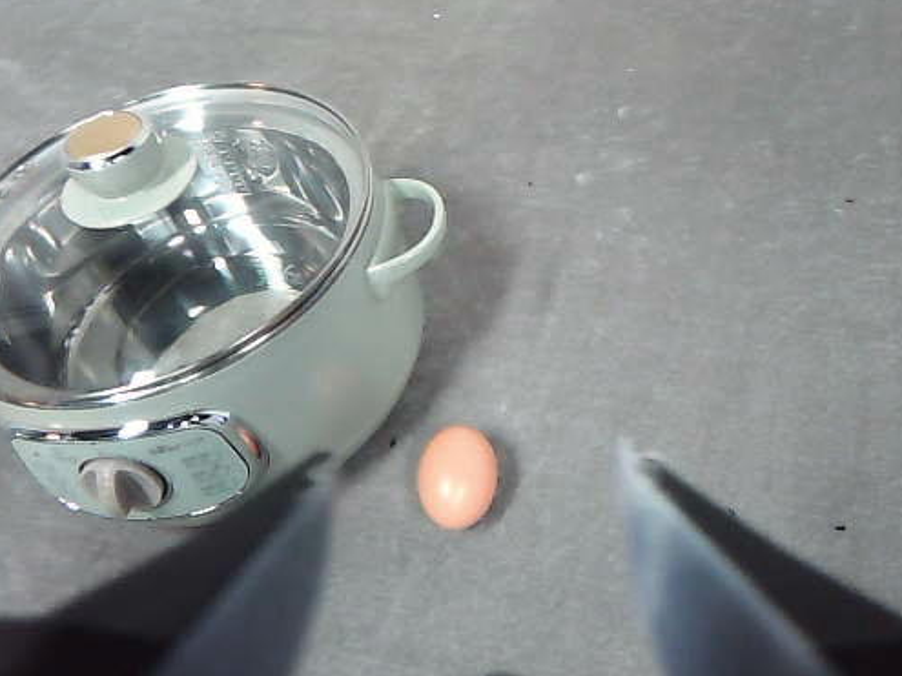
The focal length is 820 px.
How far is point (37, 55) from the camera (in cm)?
85.3
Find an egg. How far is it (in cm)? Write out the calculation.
Location: (460, 460)
Edge pixels: (447, 528), (468, 426)
Span in the image = √((468 - 447)² + (528 - 426)²) = 104 px
True span ≈ 5.5 cm
Depth = focal length × true span / span in the image = 820 × 5.5 / 104 = 43.4 cm
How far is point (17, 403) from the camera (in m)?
0.378
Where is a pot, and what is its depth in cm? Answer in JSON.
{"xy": [175, 303], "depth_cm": 53.4}
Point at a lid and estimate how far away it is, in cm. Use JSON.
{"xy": [175, 226], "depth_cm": 51.0}
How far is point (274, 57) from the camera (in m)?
0.786
